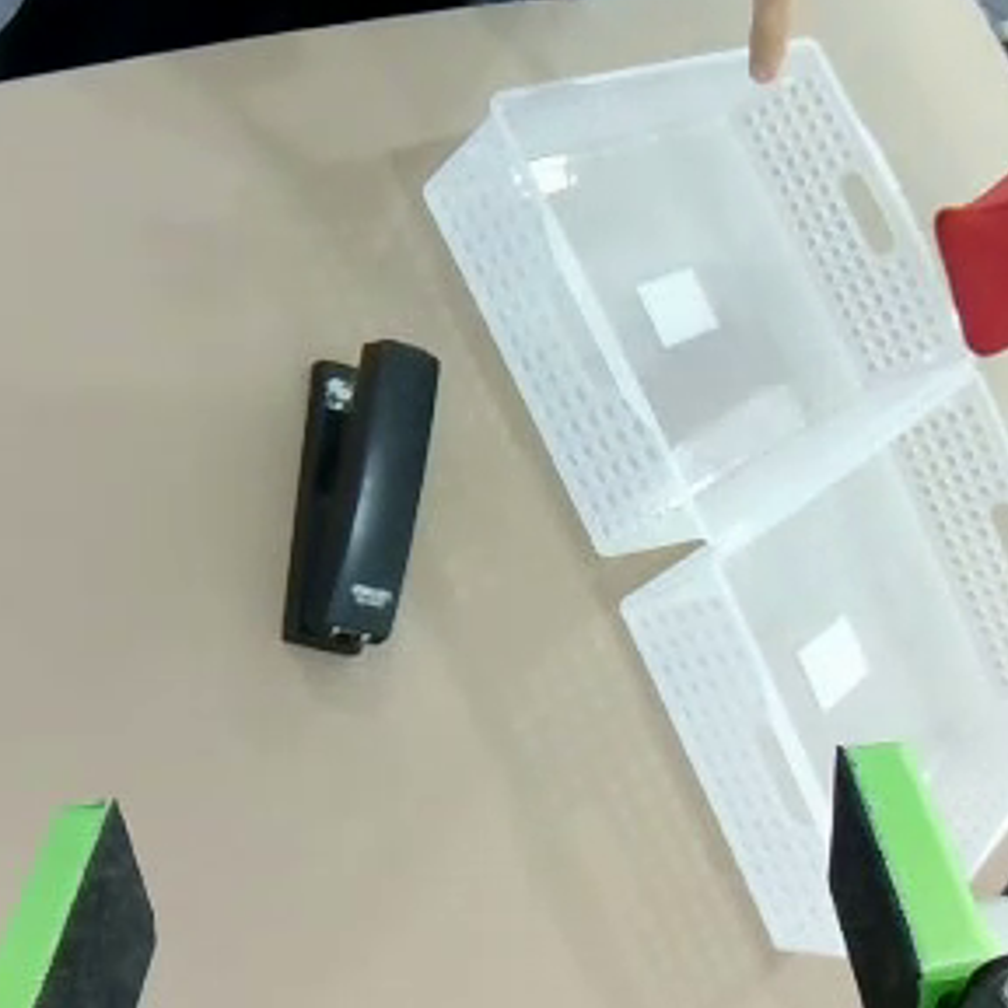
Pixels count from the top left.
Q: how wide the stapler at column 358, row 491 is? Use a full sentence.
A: From the image, the width of the stapler at column 358, row 491 is estimated at 4.8 centimetres.
